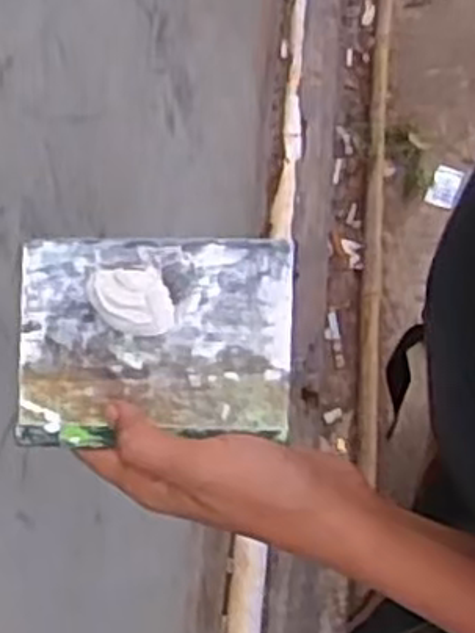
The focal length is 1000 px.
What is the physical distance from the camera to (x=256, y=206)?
4.434ft

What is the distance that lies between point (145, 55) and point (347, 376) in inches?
28.77

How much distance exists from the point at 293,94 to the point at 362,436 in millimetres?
548

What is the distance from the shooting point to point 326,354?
58.10 inches

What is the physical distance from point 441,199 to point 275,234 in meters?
0.279

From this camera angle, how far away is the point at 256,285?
431 mm

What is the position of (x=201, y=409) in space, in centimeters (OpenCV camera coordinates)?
(-1.5, 4.0, 42.9)

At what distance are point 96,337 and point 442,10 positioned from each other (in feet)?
4.646

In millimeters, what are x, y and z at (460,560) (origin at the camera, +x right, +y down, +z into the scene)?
(95, 104, 417)

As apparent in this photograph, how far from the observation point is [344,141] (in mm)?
1610

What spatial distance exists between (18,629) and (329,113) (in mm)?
1174

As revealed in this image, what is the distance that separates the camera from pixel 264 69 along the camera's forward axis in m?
1.564

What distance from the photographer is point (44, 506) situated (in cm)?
62.8

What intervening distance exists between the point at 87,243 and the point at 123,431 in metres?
0.086

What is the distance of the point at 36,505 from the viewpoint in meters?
0.612

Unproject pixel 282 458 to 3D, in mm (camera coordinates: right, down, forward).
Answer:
(19, 58, 405)

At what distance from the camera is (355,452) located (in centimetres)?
140.1

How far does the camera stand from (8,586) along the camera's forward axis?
1.862 feet
